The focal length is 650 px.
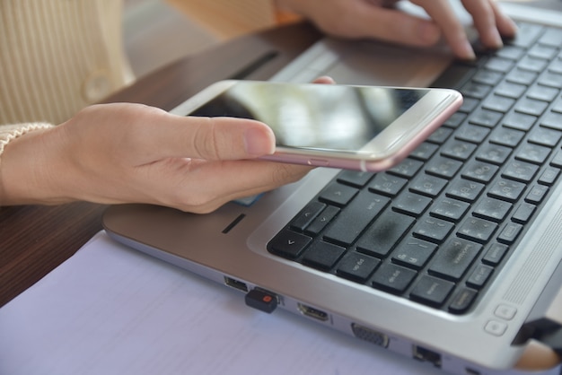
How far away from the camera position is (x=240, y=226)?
47cm

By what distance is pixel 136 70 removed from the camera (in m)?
1.54

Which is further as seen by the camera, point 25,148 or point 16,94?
point 16,94

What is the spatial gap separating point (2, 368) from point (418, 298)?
10.3 inches

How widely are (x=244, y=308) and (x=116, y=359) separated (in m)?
0.09

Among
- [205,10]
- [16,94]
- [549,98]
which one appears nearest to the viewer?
[549,98]

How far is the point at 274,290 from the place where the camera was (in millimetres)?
415

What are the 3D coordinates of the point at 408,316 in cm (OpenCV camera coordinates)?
(7, 7, 38)

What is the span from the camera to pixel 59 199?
54 cm

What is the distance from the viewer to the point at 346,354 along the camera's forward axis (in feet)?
1.31

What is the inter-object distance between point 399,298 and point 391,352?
0.11 ft

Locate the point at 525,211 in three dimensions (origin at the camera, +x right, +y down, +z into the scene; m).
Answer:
(0.16, 0.02, 0.44)

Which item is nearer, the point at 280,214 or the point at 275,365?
the point at 275,365

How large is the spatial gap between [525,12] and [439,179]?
311 millimetres

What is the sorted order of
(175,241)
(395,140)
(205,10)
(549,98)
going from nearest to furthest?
1. (395,140)
2. (175,241)
3. (549,98)
4. (205,10)

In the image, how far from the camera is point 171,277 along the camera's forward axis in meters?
0.47

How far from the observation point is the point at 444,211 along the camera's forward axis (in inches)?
17.7

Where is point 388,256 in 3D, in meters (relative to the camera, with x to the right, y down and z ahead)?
(0.07, 0.04, 0.42)

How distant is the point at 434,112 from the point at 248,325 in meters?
0.18

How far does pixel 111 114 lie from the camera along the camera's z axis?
477 mm

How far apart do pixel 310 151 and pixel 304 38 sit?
0.37 meters

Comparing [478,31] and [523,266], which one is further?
[478,31]

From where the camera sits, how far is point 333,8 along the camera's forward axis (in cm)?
71
